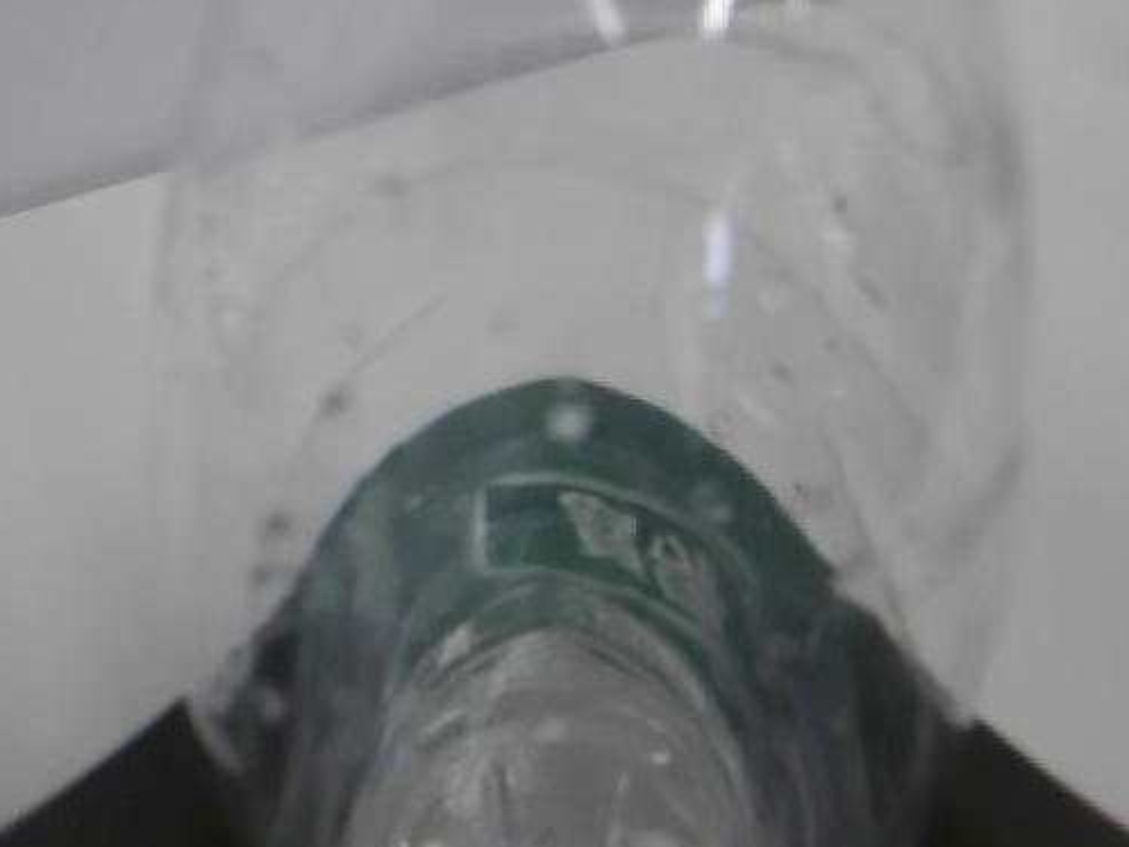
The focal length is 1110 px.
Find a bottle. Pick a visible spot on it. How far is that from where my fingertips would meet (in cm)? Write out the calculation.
Where the fingertips would meet: pixel (577, 611), depth ≈ 12.0 cm
Bottle: pixel (594, 253), depth ≈ 29.3 cm
Forward = object depth − fingertip depth = 29.3 − 12.0 = 17.3 cm
Right of the fingertips ≈ 0.7 cm
Down from the fingertips ≈ -4.9 cm
Total distance = √(forward² + right² + down²) = √(17.3² + 0.7² + (-4.9)²) = 18.0 cm
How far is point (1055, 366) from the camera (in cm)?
26.9
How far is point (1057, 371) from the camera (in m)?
0.269
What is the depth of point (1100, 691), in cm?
20.4
